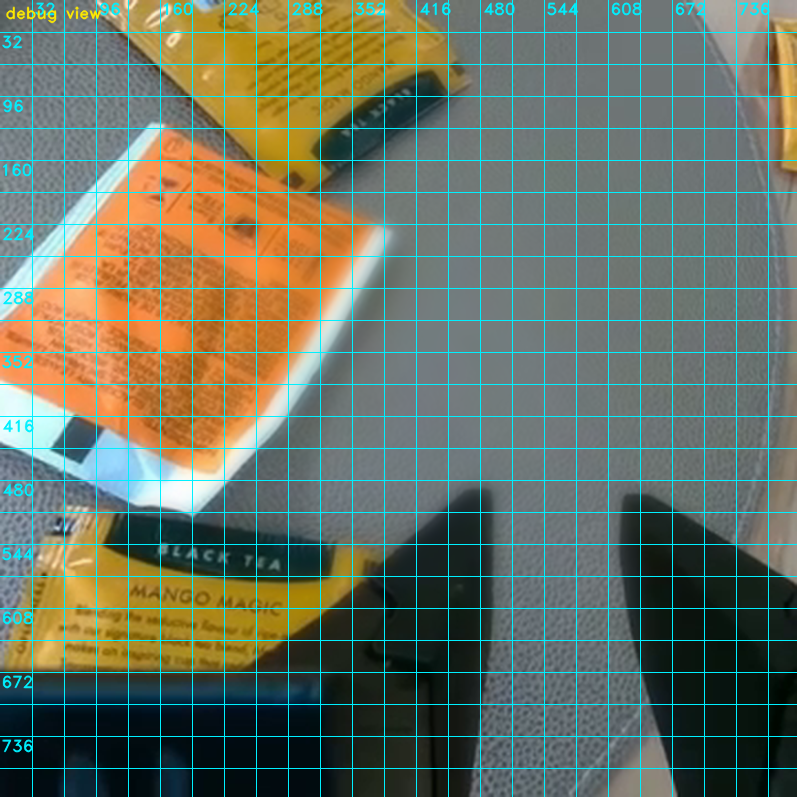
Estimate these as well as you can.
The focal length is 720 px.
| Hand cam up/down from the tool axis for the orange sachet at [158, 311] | Up. |
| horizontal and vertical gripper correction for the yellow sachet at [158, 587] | Left: 0.071 metres, down: 0.017 metres. |
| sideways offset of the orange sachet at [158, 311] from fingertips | Left: 0.078 metres. |
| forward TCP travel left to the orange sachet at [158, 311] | 0.041 metres. |
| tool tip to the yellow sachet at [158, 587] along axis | 0.009 metres. |
